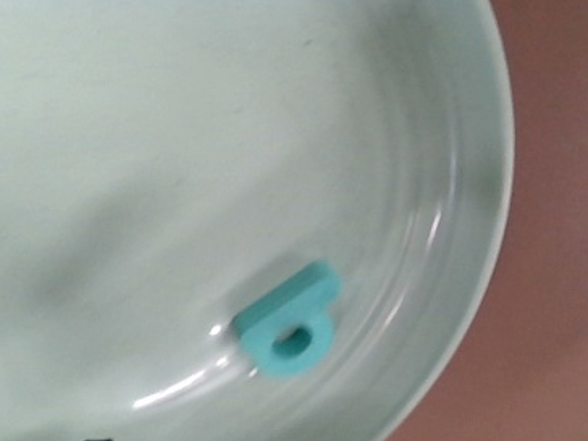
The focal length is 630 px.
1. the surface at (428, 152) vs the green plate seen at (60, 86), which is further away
The surface at (428, 152).
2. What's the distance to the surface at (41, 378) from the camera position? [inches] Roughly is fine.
6 in.
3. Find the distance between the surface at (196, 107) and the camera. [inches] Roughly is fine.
6 in.
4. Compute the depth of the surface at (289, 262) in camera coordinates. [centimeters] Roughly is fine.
17 cm.
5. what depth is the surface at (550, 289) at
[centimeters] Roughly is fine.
21 cm.
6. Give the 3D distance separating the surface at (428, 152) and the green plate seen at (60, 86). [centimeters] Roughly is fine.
9 cm.
